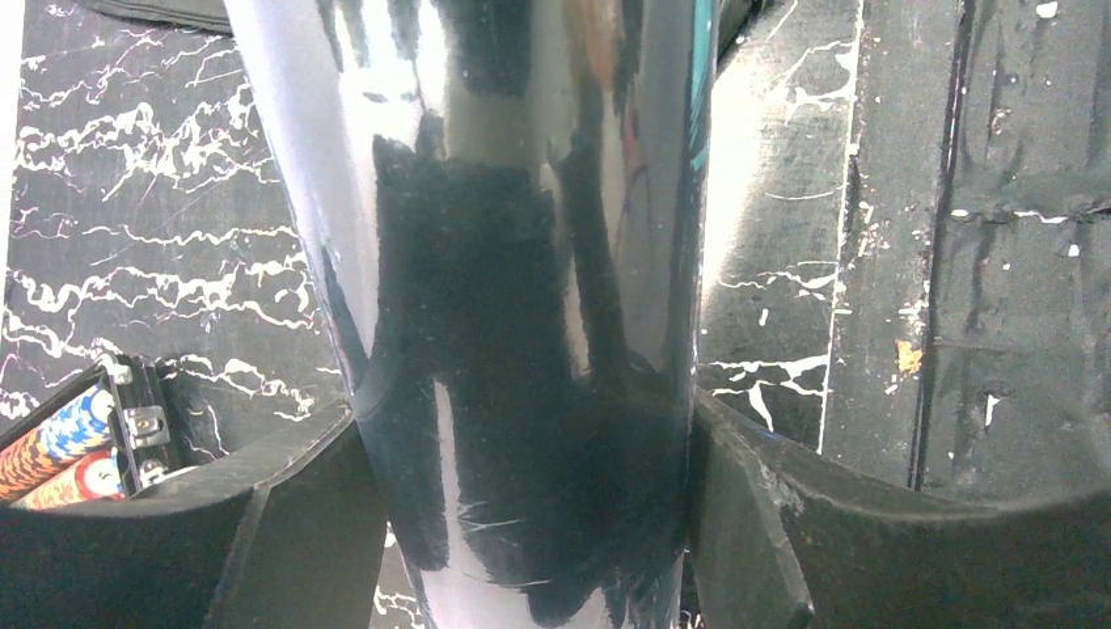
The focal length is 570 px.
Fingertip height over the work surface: 12.9 centimeters.
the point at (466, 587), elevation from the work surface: 17.5 centimeters.
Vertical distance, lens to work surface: 26.3 centimeters.
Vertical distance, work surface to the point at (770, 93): 0.0 centimeters.
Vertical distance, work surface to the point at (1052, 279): 0.0 centimeters.
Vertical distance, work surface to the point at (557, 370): 19.0 centimeters.
